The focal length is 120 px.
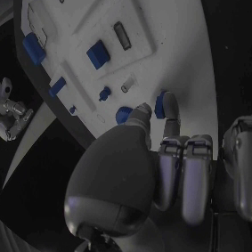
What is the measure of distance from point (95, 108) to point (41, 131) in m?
1.325

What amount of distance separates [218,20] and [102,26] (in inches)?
4.37

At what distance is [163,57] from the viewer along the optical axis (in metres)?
0.109

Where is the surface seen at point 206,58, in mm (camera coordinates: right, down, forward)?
(69, -49, 83)

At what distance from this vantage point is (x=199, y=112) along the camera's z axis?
0.405 feet

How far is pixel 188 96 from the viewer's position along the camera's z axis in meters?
0.120

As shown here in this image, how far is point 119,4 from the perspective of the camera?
0.290 ft

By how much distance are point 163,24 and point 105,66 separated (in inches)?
3.44

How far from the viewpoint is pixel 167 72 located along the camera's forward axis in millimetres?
118

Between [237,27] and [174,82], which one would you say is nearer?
[237,27]

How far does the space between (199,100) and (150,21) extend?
8.3cm

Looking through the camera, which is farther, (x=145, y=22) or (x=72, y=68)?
(x=72, y=68)

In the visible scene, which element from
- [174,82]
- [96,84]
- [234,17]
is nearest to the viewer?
[234,17]

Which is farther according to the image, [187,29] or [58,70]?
[58,70]

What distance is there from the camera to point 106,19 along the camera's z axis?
0.105 meters

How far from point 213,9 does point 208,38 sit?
21mm

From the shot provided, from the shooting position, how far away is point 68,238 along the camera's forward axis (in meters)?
1.053

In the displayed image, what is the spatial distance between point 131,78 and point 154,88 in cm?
3.2

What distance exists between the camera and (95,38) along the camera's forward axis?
0.421ft

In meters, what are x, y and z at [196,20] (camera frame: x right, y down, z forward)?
(0.052, -0.068, 0.070)

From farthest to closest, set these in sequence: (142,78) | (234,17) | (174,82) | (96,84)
(96,84)
(142,78)
(174,82)
(234,17)

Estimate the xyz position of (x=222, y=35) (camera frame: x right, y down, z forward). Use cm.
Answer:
(7.5, -6.0, 6.5)

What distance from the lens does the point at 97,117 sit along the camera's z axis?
29.8cm
